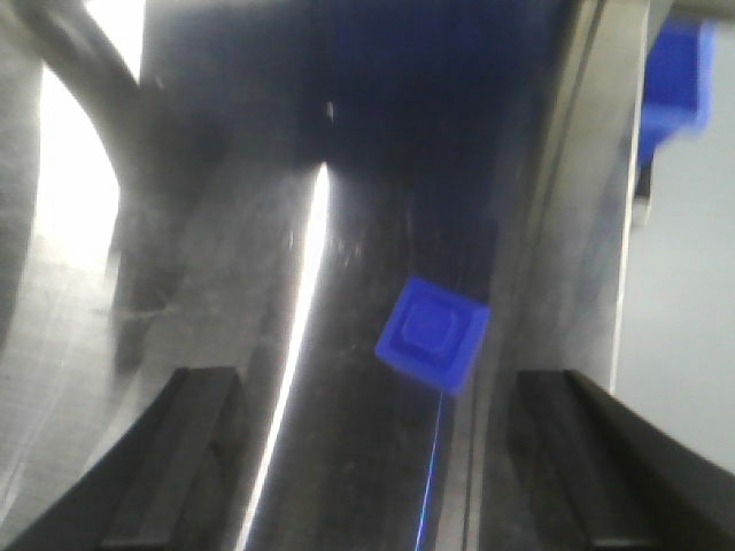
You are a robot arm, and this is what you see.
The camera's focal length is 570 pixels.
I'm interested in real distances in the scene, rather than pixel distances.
The distance separating point (252, 130) and point (593, 355) is roughly 0.265 metres.
The distance from point (63, 436) to point (365, 177) is 0.248 metres.
Point (252, 130) is at a depth of 0.398 metres.
The camera sees point (717, 239) at a depth of 1.044 metres.
Point (63, 436) lies at roughly 0.349 metres from the camera.
